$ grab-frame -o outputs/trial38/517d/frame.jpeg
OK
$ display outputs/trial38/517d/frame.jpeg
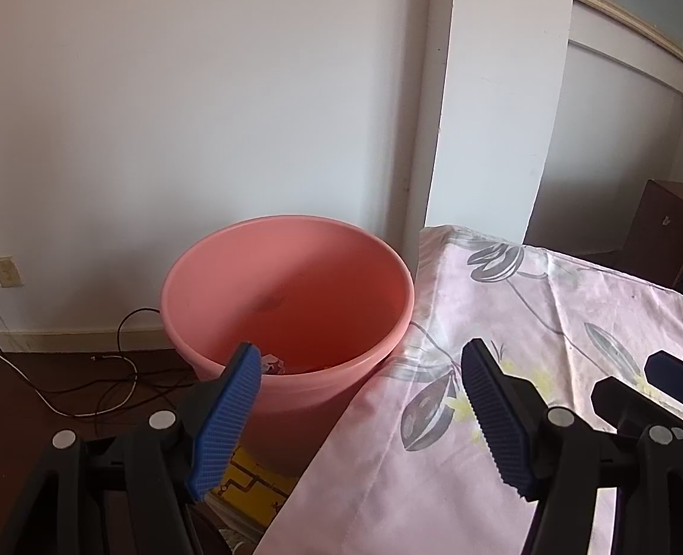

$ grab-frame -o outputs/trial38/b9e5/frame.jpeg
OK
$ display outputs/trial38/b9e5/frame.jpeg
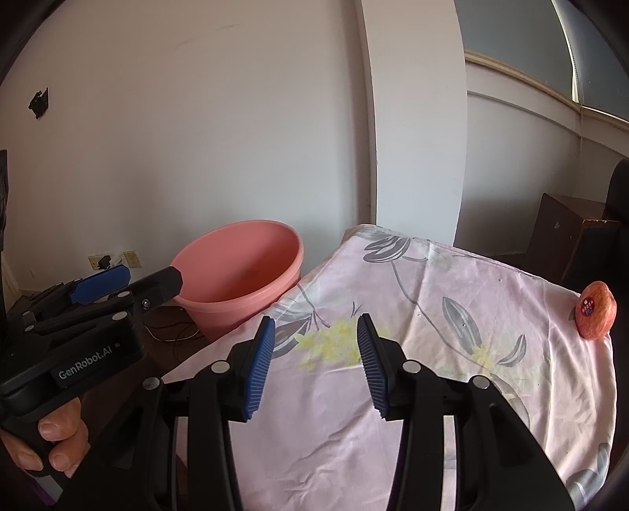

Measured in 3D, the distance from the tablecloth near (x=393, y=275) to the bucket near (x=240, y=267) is 30.2 centimeters.
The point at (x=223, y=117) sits 59.2 centimeters from the camera.
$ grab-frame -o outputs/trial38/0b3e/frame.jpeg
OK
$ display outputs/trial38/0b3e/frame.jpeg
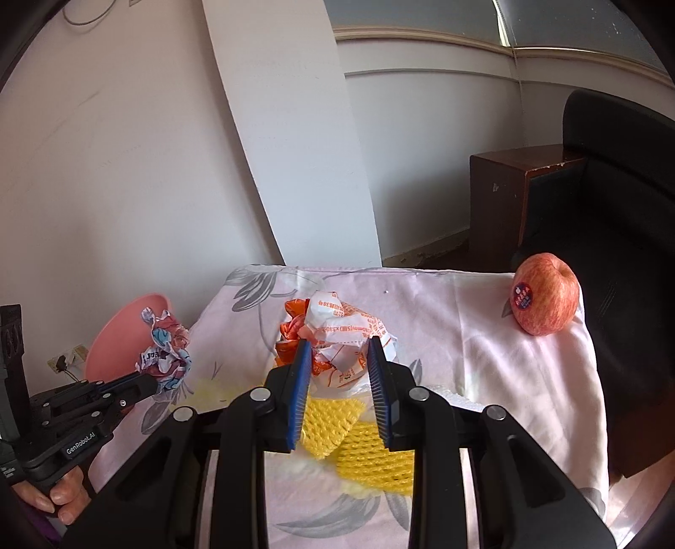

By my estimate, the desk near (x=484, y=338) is 22.6 centimeters from the camera.
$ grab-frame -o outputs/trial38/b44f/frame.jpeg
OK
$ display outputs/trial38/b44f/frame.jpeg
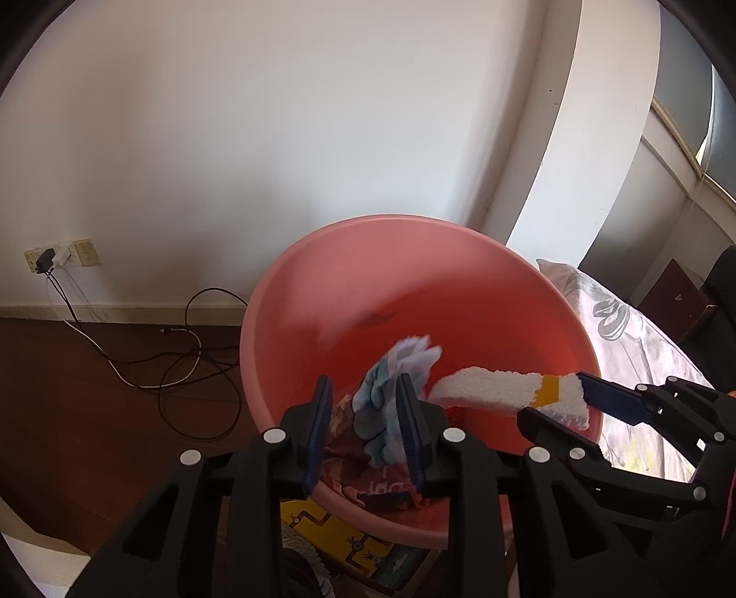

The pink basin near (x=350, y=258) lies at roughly 21.5 centimeters from the camera.
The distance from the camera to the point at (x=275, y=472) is 6.5 centimeters.
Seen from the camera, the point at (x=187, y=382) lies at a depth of 59.5 centimeters.
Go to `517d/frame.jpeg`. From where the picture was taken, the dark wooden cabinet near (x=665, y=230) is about 57.9 centimeters away.
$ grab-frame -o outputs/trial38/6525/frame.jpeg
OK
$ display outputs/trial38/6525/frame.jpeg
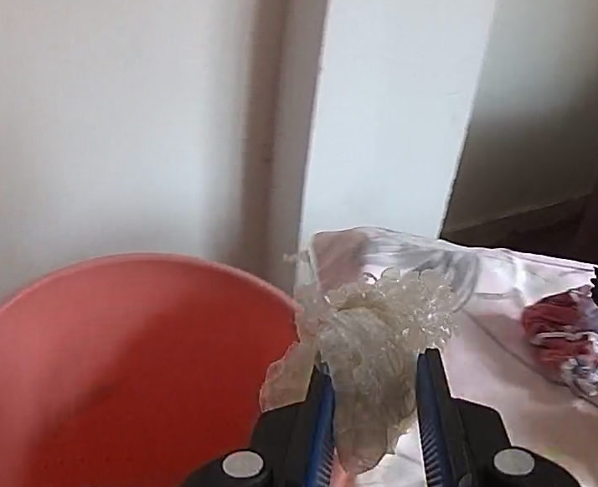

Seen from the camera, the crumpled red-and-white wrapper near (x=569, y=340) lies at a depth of 31.3 centimeters.
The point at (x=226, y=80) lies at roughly 64.0 centimeters from the camera.
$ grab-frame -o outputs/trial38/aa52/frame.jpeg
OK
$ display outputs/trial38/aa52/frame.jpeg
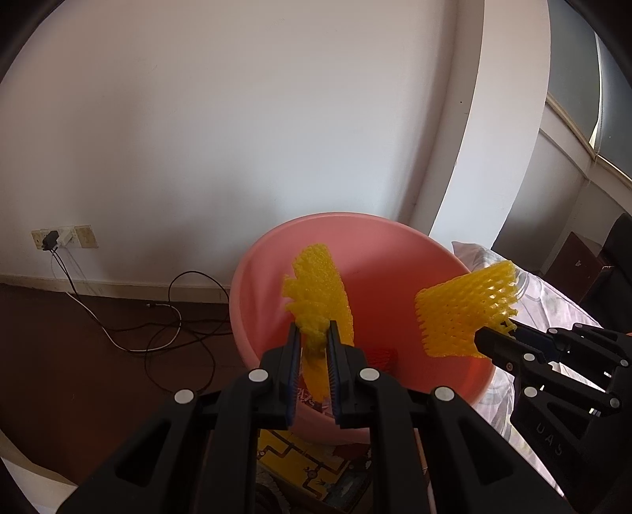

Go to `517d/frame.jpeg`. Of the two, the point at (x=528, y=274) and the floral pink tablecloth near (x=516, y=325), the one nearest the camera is the floral pink tablecloth near (x=516, y=325).
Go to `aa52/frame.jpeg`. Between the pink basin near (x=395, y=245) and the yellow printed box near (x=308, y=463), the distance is 30.4 centimeters.
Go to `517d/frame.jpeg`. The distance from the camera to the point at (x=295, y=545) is 16.2 centimeters.
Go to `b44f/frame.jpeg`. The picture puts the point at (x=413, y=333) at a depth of 29.3 centimeters.
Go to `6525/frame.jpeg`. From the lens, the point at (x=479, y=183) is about 122.3 centimeters away.
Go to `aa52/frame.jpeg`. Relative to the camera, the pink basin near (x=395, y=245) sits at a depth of 26.5 centimeters.
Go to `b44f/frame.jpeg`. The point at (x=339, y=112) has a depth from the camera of 39.6 centimeters.
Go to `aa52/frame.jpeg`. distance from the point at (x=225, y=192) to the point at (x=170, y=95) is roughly 28.3 centimeters
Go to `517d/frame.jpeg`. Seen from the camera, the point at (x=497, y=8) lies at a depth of 46.1 centimeters.
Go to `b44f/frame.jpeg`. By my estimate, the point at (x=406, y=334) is 29.7 centimeters from the camera.
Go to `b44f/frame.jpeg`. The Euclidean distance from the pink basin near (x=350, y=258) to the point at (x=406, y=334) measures 11.8 centimeters.
